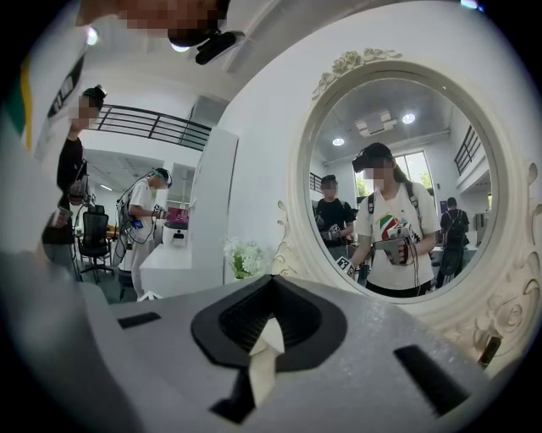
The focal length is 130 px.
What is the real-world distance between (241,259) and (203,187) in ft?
2.286

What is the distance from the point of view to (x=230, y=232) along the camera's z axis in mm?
868

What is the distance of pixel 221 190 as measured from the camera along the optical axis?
0.965m

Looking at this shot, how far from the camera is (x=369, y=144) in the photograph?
24.6 cm

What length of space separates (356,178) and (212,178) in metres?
0.954

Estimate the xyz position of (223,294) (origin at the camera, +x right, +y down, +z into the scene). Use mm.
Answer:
(-30, 52, 70)

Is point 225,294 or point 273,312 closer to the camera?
point 225,294

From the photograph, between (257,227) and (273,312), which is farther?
(257,227)

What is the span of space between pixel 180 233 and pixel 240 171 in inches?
65.46

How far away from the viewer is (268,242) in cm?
48.3

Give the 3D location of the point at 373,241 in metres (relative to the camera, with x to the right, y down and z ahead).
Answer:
(0.212, 0.060, 0.225)

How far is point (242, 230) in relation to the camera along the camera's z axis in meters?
0.701

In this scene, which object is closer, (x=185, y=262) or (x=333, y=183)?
(x=333, y=183)

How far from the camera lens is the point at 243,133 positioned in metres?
0.978

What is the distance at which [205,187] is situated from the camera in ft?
2.927

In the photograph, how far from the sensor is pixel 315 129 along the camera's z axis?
14.38 inches

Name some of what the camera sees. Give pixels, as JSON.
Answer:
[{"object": "oval mirror", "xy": [398, 186]}]

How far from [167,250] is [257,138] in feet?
4.848
